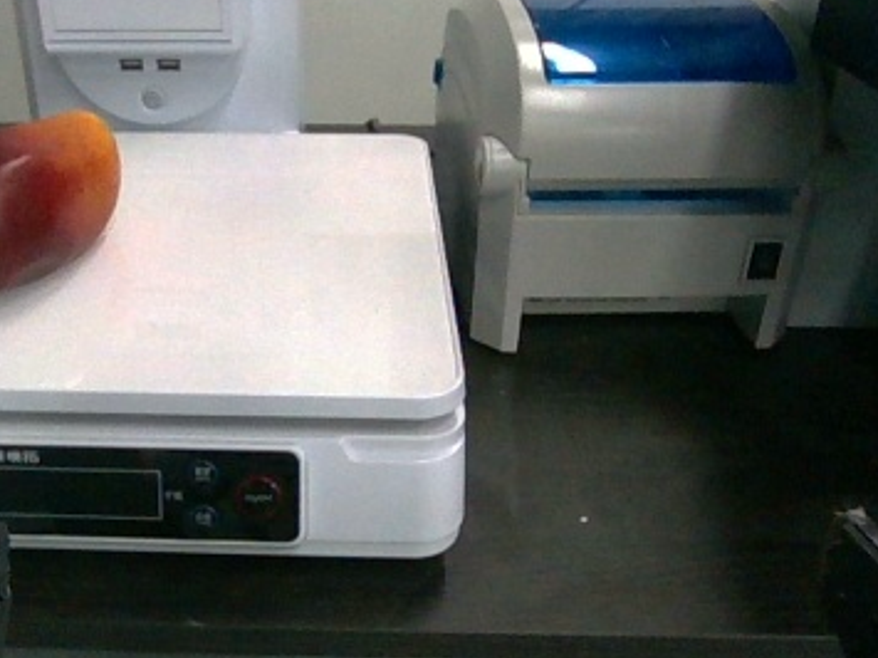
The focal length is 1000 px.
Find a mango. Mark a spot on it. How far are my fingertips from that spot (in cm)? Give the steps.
Where the fingertips would meet: at (406, 570), depth ≈ 10.1 cm
Mango: at (18, 201), depth ≈ 40.2 cm
Ahead = object depth − fingertip depth = 40.2 − 10.1 = 30.1 cm
Right of the fingertips ≈ -12.9 cm
Down from the fingertips ≈ -8.0 cm
Straight-line distance = √(ahead² + right² + down²) = √(30.1² + (-12.9)² + (-8.0)²) = 33.7 cm
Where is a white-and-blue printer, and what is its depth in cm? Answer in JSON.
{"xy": [641, 157], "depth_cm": 49.1}
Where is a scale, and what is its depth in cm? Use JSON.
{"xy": [221, 295], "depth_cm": 42.6}
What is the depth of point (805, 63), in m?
0.489
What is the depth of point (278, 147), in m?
0.585
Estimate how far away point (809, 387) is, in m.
0.523
